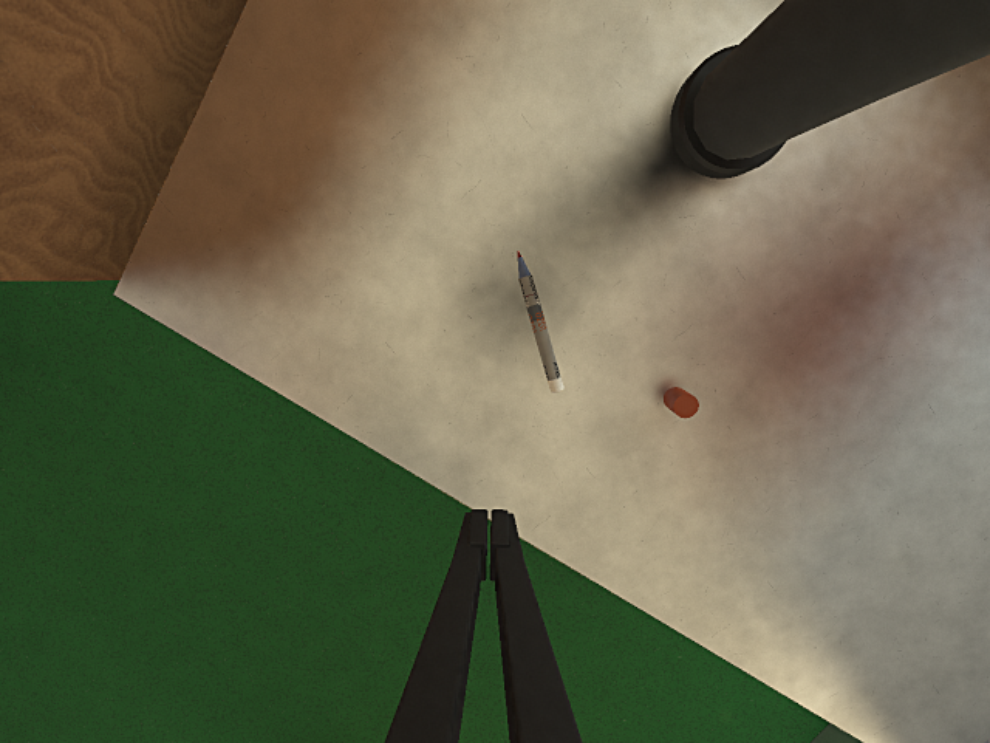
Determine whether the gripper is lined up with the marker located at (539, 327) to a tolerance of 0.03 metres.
no
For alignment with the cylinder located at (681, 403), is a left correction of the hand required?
no
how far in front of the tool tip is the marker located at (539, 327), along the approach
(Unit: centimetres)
23.9
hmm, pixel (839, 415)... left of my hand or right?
right
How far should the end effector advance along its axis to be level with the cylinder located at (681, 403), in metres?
0.226
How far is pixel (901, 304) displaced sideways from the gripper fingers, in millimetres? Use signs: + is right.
352
